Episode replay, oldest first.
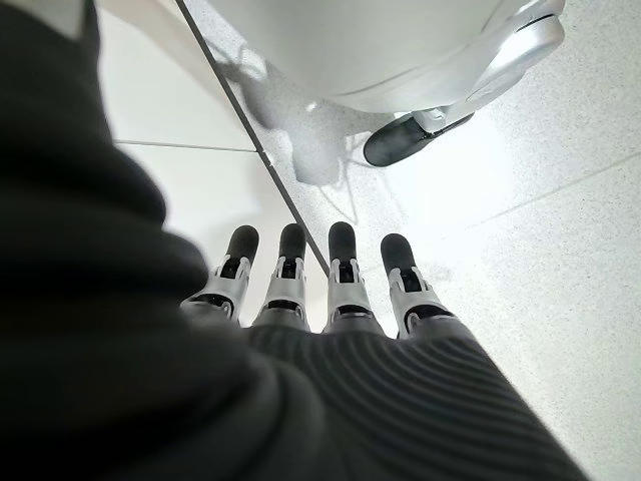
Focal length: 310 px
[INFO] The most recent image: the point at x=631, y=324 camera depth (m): 0.52
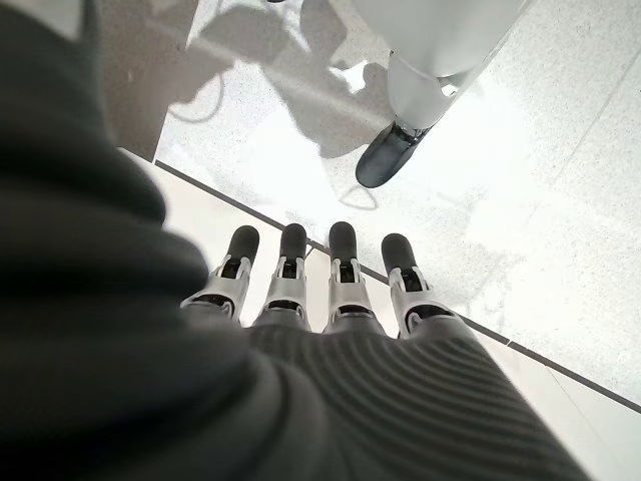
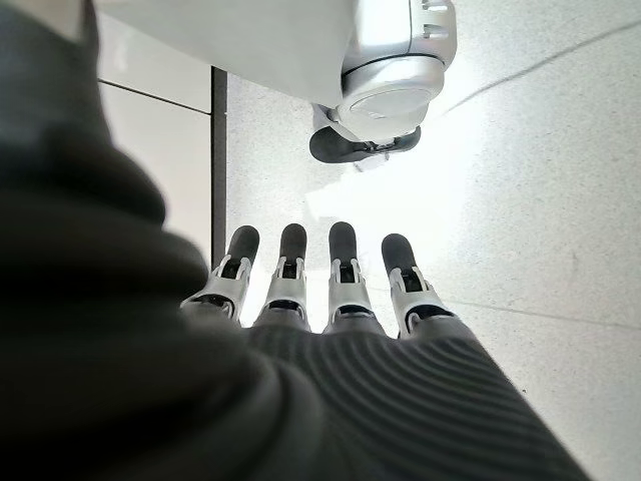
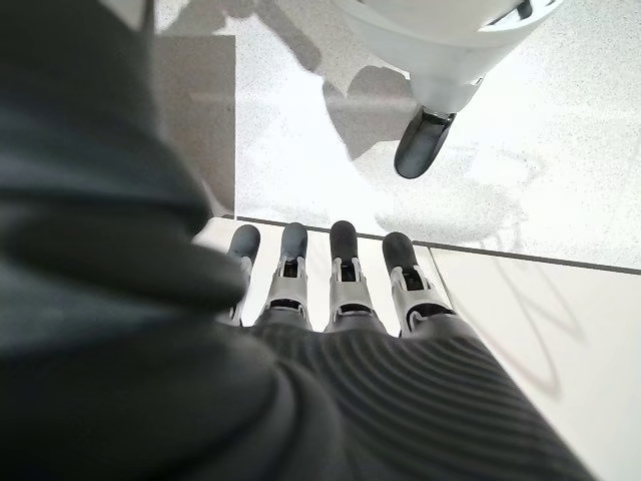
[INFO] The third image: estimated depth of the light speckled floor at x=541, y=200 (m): 0.49
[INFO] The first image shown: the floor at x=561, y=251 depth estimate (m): 0.53
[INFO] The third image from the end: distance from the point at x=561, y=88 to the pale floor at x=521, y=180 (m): 0.14
